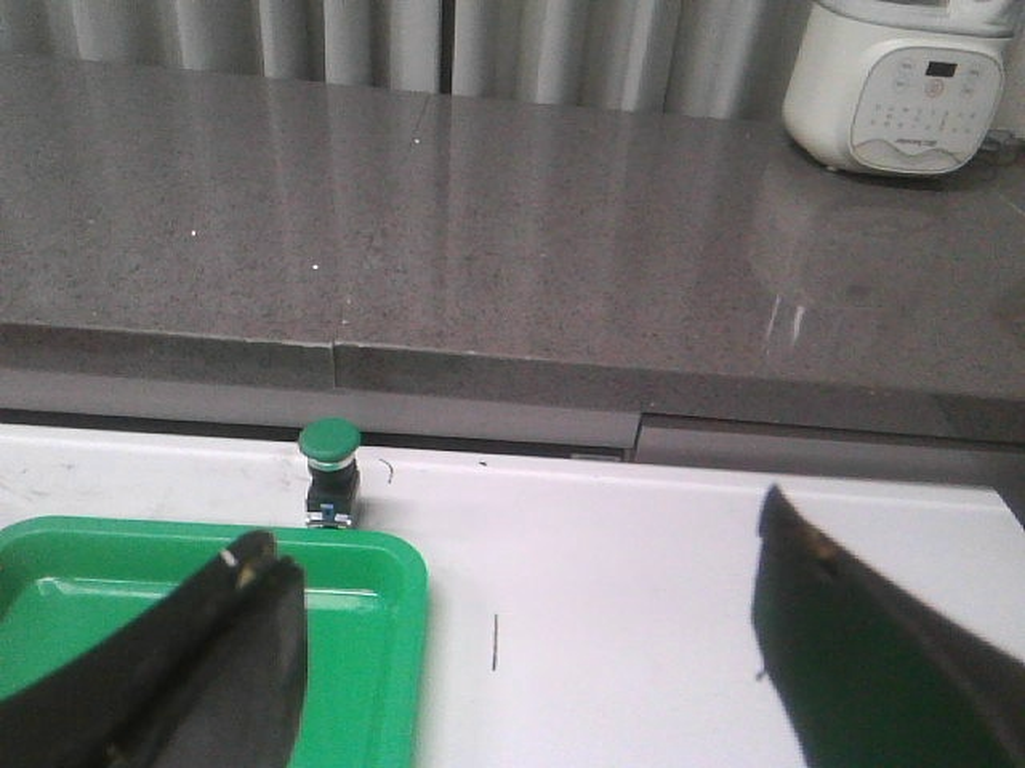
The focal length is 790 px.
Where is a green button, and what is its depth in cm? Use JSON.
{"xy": [329, 440], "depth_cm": 49.0}
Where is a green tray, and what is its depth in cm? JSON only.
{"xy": [80, 576], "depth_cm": 47.9}
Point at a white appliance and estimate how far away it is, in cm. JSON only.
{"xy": [894, 88], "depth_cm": 82.2}
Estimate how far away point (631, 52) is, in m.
0.981
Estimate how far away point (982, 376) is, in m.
0.578
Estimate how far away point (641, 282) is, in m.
0.658
